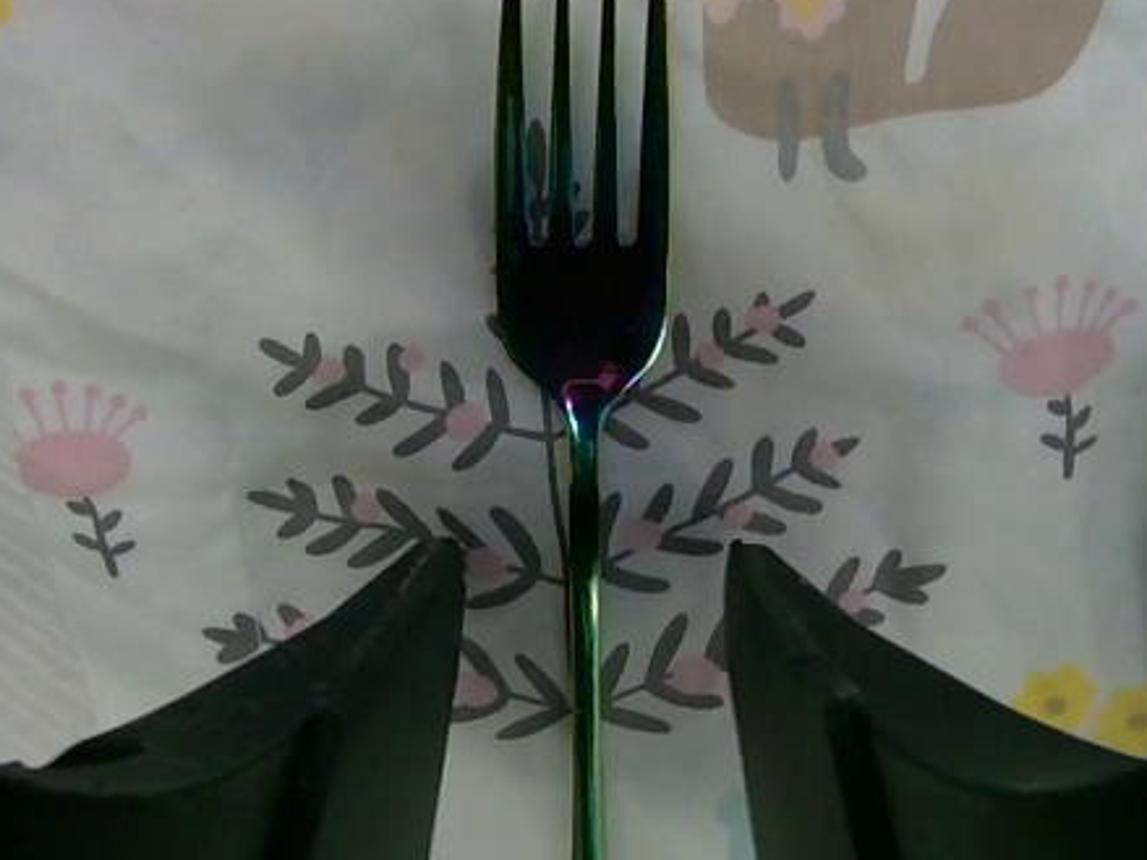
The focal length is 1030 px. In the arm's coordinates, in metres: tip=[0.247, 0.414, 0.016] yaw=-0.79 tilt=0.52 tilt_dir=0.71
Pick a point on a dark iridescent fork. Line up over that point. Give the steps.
Dark iridescent fork: pixel (578, 294)
Spot straight below the gripper: (588, 550)
Gap right in the image ≈ -0.001 m
Gap up in the image ≈ 0.039 m
Image right, in the arm's axes = (cos(yaw), sin(yaw)) = (cos(-0.79), sin(-0.79)) = (0.704, -0.710)
Image up, in the arm's axes = (-sin(yaw), cos(yaw)) = (0.710, 0.704)
Move = gap right · image right + gap up · image up = -0.001 · (0.704, -0.710) + 0.039 · (0.710, 0.704) = (0.027, 0.028) m
New position = tip + move = (0.247, 0.414) + (0.027, 0.028) = (0.274, 0.442) m
Length of the move = √(0.027² + 0.028²) = 0.039 m
Lined up before moving (within 0.02 m)? 0.039 ≥ 0.02, so no
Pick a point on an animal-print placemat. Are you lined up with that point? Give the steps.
Animal-print placemat: pixel (158, 186)
Spot straight below the gripper: (588, 550)
Gap right in the image ≈ -0.056 m
Gap up in the image ≈ 0.053 m
Image right, in the arm's axes = (cos(yaw), sin(yaw)) = (cos(-0.79), sin(-0.79)) = (0.704, -0.710)
Image up, in the arm's axes = (-sin(yaw), cos(yaw)) = (0.710, 0.704)
Move = gap right · image right + gap up · image up = -0.056 · (0.704, -0.710) + 0.053 · (0.710, 0.704) = (-0.002, 0.077) m
New position = tip + move = (0.247, 0.414) + (-0.002, 0.077) = (0.245, 0.491) m
Length of the move = √((-0.002)² + 0.077²) = 0.077 m
Lined up (within 0.02 m)? 0.077 ≥ 0.02, so no
